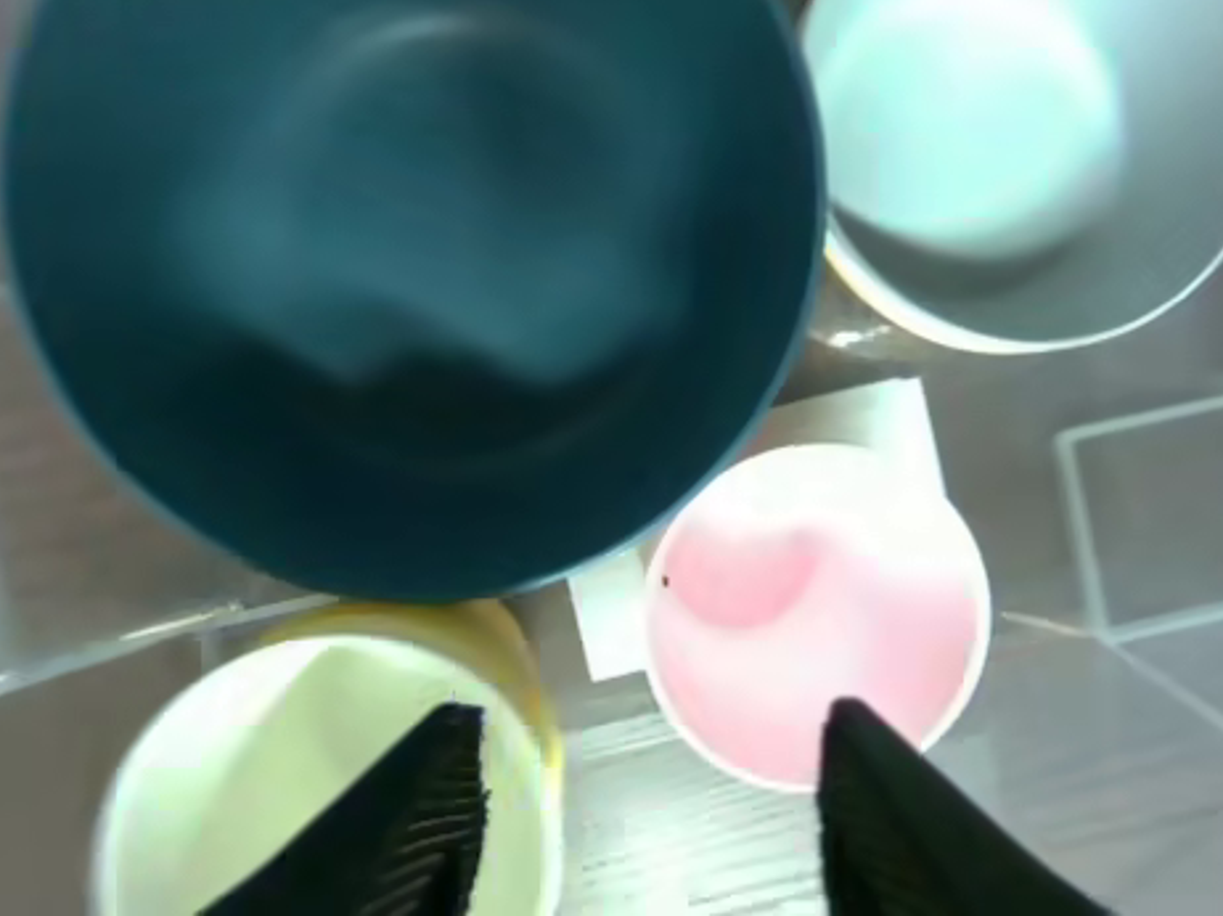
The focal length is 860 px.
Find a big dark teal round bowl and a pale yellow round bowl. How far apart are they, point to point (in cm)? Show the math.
Big dark teal round bowl: at (416, 258), depth ≈ 23.4 cm
Pale yellow round bowl: at (284, 761), depth ≈ 19.8 cm
Difference across the image ≈ 12.6 cm
Depth difference = 23.4 − 19.8 = 3.6 cm
Total distance = √(difference across the image² + depth difference²) = √(12.6² + 3.6²) = 13.1 cm
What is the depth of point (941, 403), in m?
0.27
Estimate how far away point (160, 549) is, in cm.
27.3
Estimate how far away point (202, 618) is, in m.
0.27
